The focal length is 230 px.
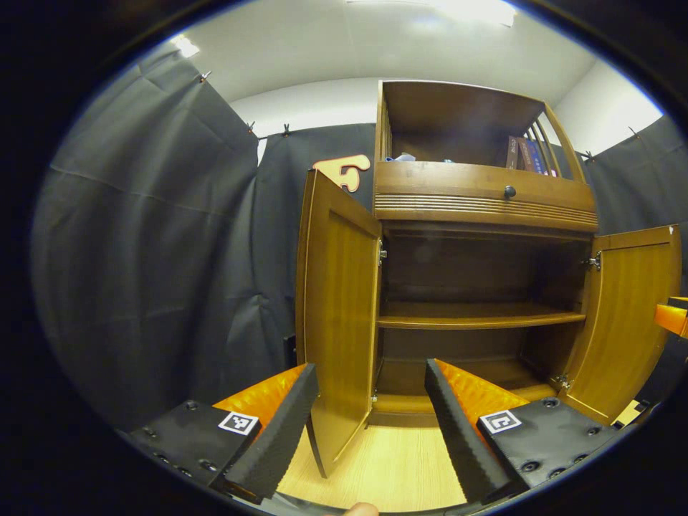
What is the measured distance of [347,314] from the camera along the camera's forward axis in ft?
1.049

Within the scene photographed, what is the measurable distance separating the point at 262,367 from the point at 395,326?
0.798 metres

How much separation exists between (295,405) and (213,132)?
105.0 centimetres

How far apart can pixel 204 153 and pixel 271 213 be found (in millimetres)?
475

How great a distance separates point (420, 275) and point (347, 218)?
495mm

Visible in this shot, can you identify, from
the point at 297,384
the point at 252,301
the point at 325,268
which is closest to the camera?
the point at 297,384

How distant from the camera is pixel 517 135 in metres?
0.588

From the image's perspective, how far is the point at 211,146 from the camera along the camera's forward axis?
0.717 metres

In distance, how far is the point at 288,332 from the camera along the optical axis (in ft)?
3.375

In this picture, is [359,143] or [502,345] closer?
[502,345]

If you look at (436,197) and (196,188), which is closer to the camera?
(436,197)

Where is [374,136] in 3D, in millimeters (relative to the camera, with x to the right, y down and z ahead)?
(139, -701, 1006)

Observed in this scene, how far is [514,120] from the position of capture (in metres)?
0.513

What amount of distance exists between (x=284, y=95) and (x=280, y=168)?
790 millimetres

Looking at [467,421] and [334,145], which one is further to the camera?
[334,145]

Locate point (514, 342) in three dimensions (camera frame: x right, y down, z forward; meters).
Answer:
(0.639, 0.367, 0.639)

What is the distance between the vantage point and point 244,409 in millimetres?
78

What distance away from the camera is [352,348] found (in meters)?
0.338

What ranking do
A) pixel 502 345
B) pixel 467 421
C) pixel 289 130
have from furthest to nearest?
pixel 289 130 > pixel 502 345 > pixel 467 421

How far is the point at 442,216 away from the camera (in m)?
0.409

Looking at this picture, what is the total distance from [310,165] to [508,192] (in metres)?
0.942

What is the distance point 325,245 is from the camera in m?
0.252

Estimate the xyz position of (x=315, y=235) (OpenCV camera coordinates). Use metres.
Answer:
(-0.029, -0.026, 0.231)
